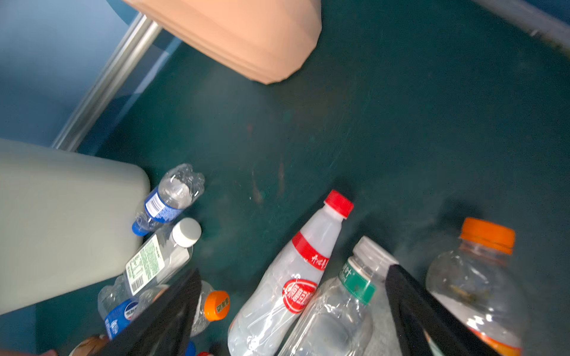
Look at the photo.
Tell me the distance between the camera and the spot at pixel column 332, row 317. 7.3 inches
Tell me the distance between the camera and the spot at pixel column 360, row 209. 9.3 inches
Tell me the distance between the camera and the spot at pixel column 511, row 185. 7.2 inches
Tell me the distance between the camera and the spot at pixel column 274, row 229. 11.0 inches
